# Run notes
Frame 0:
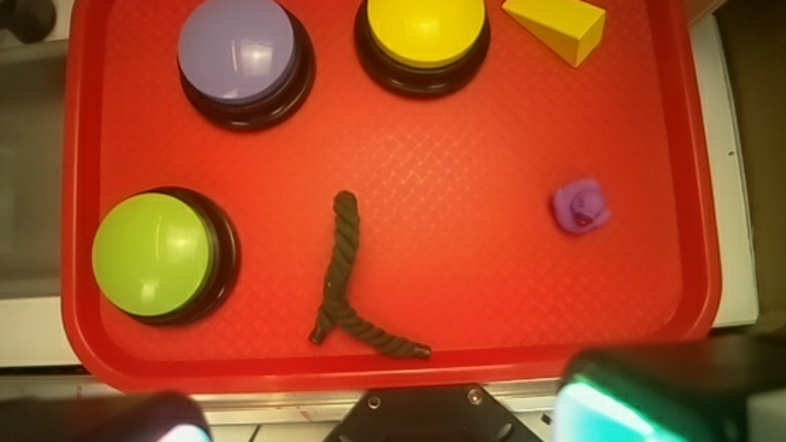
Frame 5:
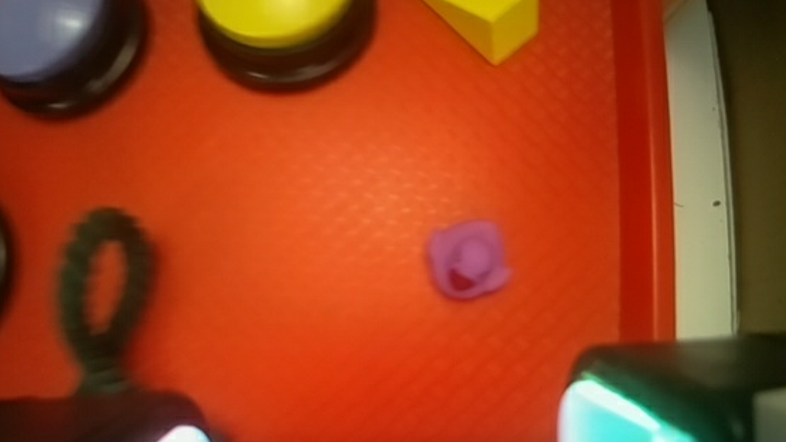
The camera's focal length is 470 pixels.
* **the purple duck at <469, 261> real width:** 1.6 in
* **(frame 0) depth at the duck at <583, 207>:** 12.3 in
